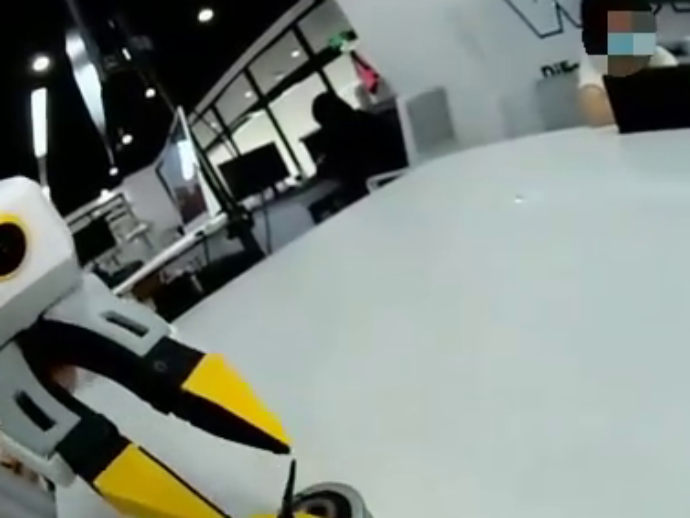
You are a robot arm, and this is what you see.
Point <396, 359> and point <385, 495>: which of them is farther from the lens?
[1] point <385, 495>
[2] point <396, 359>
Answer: 2
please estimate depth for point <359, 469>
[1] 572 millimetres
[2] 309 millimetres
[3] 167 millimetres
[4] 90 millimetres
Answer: 3
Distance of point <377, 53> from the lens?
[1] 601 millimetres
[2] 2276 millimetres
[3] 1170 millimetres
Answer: 2
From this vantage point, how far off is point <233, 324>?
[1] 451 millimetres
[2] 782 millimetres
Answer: 1
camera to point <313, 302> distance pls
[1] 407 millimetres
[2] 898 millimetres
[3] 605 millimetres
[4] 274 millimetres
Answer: 1
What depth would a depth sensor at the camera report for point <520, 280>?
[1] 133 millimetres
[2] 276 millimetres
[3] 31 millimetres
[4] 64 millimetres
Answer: 2
